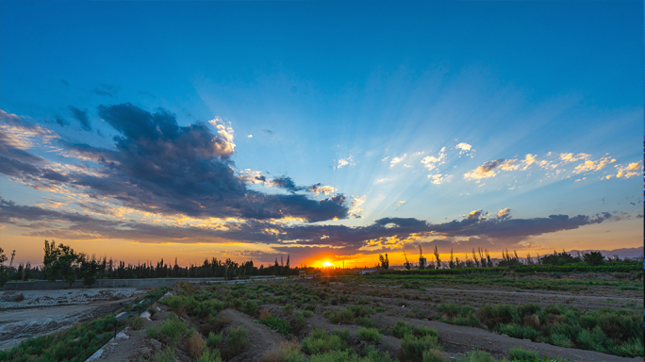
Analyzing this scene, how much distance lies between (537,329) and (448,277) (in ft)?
208

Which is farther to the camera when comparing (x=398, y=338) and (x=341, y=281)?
(x=341, y=281)

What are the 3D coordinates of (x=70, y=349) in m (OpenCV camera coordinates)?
(-11.52, 7.69, 11.88)

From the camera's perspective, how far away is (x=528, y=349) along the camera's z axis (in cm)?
1048

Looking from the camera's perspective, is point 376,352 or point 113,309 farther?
point 113,309

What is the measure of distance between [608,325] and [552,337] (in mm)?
2786

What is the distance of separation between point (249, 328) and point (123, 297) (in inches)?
1875

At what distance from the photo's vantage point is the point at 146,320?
14.4 m

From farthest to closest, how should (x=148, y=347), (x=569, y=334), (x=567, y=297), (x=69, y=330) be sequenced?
(x=567, y=297) → (x=69, y=330) → (x=569, y=334) → (x=148, y=347)

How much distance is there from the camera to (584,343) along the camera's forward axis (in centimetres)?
1105

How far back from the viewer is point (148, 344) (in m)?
10.4

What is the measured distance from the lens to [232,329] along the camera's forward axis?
44.1 ft

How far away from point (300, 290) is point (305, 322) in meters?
22.6

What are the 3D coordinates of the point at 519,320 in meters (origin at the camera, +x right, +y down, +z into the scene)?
(11.58, 8.19, 15.33)

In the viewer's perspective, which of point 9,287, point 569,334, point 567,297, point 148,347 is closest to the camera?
point 148,347

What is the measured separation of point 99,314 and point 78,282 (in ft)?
134

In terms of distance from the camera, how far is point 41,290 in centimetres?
4841

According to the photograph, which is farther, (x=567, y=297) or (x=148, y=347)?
(x=567, y=297)

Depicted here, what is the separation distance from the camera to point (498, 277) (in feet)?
213

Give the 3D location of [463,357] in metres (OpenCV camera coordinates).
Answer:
(5.11, 6.41, 9.43)

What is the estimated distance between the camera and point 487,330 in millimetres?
15523

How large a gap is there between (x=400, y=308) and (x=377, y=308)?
8.32 ft

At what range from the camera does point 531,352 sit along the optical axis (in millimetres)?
9312
